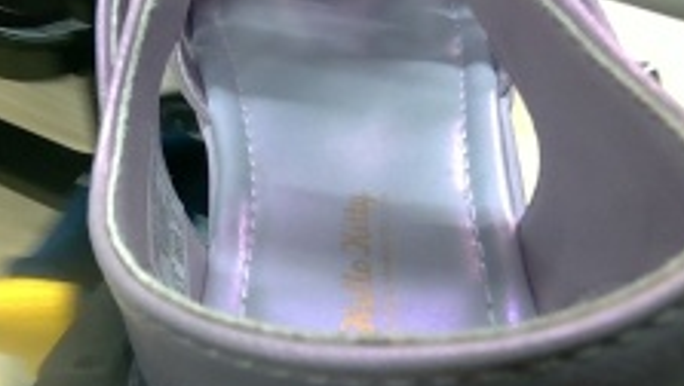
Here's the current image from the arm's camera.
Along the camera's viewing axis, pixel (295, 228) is 126 mm out.
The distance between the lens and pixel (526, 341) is 53 mm.
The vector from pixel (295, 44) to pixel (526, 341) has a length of 120 mm.
